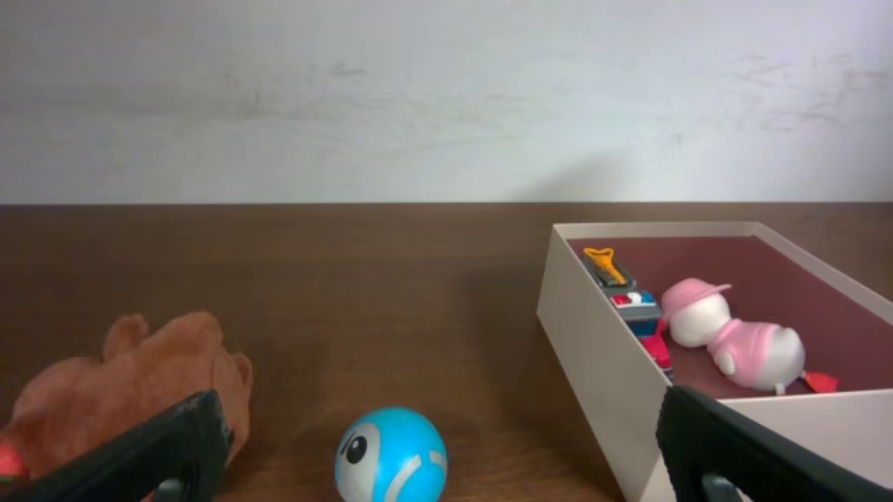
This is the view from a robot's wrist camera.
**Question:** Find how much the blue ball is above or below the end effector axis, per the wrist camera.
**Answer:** Down by 11.1 centimetres.

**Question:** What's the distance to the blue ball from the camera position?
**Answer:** 22.0 centimetres.

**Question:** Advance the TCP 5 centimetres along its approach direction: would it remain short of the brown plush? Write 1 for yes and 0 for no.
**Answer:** 1

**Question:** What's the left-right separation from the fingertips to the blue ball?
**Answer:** Left by 2.6 centimetres.

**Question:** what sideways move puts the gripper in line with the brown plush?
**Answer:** Left by 17.6 centimetres.

